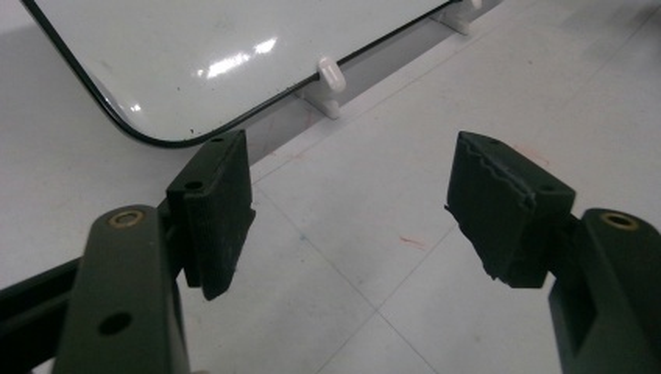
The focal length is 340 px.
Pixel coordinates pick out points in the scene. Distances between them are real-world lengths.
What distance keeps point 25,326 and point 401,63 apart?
0.267m

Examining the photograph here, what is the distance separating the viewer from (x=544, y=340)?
0.158 m

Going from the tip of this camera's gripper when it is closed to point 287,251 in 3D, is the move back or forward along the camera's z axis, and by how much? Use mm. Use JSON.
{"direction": "forward", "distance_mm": 61}

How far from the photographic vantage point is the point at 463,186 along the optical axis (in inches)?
4.06

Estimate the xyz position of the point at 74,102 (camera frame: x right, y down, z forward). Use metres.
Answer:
(-0.159, -0.053, 0.208)

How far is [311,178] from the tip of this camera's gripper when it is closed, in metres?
0.089

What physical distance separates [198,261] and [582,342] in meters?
0.083

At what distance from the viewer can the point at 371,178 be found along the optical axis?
201 millimetres

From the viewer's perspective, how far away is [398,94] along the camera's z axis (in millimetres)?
247

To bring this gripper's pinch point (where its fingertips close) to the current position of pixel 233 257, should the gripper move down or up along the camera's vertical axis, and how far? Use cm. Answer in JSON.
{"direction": "down", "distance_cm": 2.4}

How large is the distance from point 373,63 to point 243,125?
11.8 cm

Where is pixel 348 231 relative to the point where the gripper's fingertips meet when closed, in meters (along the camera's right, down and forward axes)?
(0.005, 0.028, 0.071)

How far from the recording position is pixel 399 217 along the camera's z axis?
0.188 meters

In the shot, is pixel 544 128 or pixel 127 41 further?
pixel 544 128

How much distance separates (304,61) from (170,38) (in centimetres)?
7.2

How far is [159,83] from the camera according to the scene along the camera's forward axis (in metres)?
0.154

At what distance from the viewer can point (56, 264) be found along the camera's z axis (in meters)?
0.153

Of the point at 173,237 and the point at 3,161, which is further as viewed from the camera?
the point at 3,161

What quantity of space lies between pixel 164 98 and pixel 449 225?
6.28 inches

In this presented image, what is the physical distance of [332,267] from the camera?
0.546 feet

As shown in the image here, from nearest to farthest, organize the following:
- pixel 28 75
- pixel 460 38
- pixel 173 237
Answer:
pixel 173 237, pixel 28 75, pixel 460 38

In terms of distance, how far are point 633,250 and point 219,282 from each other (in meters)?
0.089

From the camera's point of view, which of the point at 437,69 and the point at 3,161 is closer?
the point at 3,161

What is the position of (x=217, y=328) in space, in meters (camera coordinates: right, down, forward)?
(-0.049, 0.061, 0.145)

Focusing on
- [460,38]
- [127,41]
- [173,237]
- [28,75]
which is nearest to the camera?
[173,237]

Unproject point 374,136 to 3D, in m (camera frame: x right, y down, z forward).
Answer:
(0.029, -0.033, 0.220)

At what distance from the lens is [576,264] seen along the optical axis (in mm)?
71
